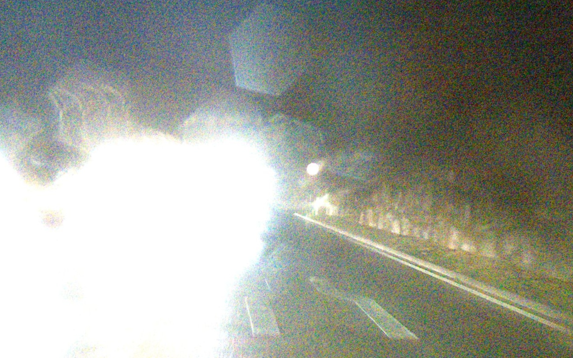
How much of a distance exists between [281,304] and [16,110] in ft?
128

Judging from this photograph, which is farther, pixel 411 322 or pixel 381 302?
pixel 381 302

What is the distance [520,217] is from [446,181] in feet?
15.0

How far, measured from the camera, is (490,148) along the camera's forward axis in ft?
83.4

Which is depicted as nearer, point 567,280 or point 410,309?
point 410,309

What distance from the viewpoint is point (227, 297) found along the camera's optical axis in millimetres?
10577

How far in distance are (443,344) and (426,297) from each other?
3.28 meters

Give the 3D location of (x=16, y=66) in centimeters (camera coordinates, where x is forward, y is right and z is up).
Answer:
(4502, -1661, 659)

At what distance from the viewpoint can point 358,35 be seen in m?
39.5

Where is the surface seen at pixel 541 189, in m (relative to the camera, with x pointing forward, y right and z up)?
(12.74, 4.35, -0.18)

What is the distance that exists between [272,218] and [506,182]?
26.7 metres

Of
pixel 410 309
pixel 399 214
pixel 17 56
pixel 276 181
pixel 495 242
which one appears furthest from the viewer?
pixel 17 56

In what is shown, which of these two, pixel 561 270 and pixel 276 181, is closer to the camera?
pixel 561 270

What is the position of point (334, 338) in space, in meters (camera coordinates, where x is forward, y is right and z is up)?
(7.74, 0.50, -1.59)

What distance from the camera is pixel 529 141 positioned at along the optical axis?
21.8 meters

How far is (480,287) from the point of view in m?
11.8

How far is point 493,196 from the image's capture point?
1480 centimetres

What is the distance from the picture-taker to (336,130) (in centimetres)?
5020

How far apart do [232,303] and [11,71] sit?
129ft

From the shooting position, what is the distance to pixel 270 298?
1044cm

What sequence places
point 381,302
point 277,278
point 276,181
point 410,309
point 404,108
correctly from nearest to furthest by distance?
point 410,309, point 381,302, point 277,278, point 404,108, point 276,181

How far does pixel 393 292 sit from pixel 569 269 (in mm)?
2657

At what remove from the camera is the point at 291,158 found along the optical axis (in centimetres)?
4045
